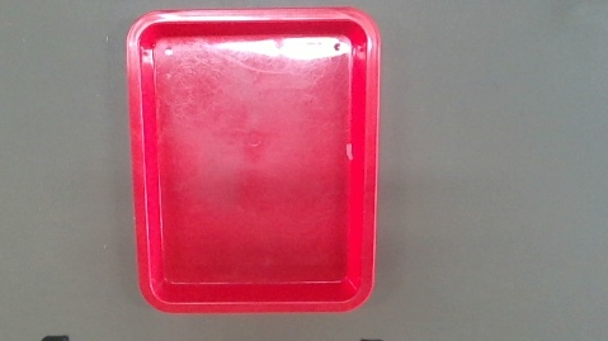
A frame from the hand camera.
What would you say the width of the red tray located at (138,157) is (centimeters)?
About 26.6 cm across.

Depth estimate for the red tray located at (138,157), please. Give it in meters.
It's about 0.530 m away.

